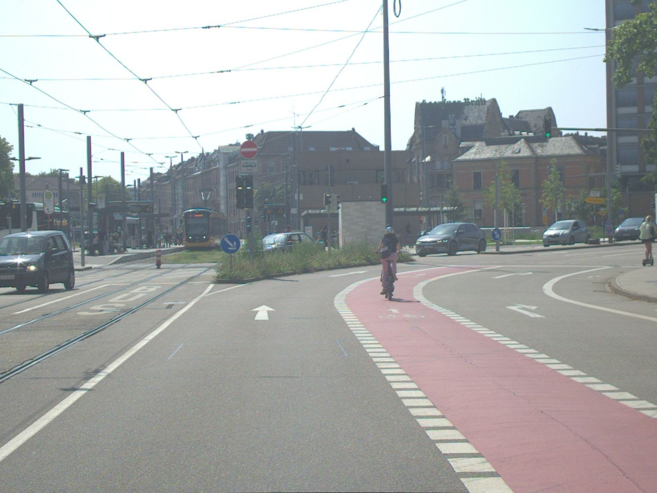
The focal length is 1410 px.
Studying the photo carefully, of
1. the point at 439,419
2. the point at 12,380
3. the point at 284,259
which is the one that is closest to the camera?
the point at 439,419

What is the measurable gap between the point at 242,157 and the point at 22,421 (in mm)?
34576

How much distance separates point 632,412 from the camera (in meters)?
11.7

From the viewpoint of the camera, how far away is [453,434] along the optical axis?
1046 cm

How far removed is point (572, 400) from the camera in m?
12.6

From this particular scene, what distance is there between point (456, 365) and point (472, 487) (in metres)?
7.73

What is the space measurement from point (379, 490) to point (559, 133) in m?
51.1

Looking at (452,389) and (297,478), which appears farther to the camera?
(452,389)

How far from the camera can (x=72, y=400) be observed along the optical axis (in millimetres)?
12839

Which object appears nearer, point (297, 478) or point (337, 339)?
point (297, 478)

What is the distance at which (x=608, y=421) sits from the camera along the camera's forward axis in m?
11.0

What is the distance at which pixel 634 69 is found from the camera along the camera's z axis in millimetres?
52537

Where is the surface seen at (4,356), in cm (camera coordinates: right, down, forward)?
(-409, 138, 1778)

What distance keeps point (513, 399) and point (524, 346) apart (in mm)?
5885

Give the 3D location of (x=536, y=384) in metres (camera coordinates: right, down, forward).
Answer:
(2.06, 1.36, 13.96)

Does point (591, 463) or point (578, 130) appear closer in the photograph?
point (591, 463)

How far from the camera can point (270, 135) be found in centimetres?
4559

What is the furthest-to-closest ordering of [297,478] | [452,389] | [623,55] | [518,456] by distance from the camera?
1. [623,55]
2. [452,389]
3. [518,456]
4. [297,478]

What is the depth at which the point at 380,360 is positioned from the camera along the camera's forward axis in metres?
16.7

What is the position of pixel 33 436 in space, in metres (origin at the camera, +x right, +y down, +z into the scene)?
(-2.22, 1.41, 10.59)

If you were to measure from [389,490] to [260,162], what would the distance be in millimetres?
37929

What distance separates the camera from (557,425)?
10871 mm

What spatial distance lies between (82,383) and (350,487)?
6.66 meters
